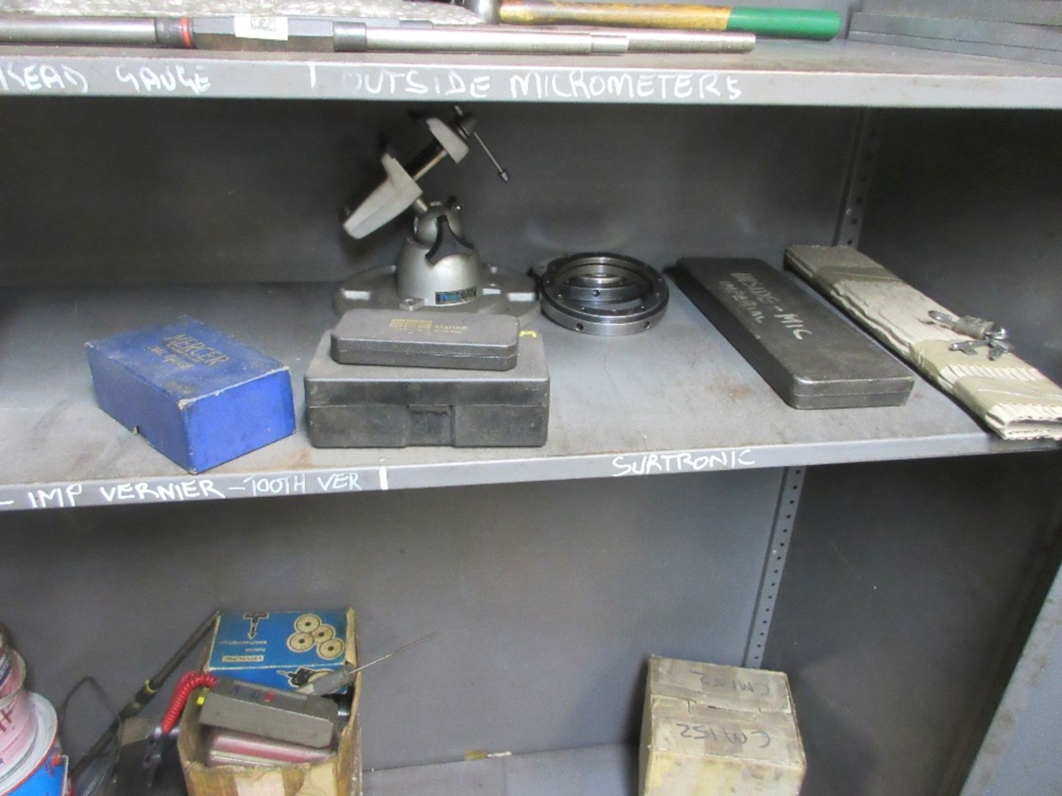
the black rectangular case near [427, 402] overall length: 199 mm.
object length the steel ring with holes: 134 mm.
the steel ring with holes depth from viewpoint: 1117 mm.
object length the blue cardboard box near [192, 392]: 174 mm.
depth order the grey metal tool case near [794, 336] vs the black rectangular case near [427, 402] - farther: The grey metal tool case.
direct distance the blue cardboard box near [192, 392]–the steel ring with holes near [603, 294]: 464 mm.
